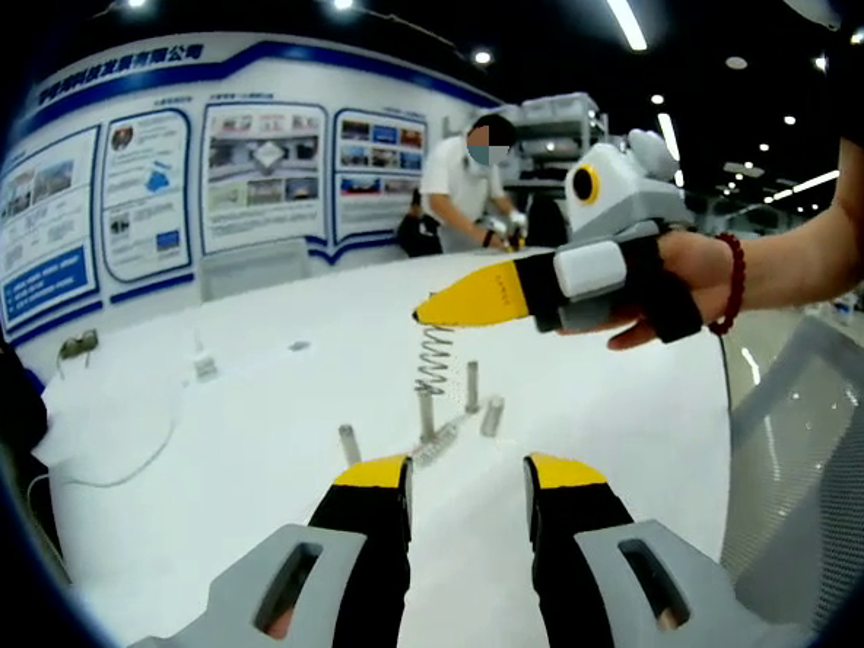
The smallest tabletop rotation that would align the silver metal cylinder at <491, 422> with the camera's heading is 22 deg.
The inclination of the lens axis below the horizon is 20 deg.
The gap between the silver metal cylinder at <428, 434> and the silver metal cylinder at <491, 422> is 4.5cm.
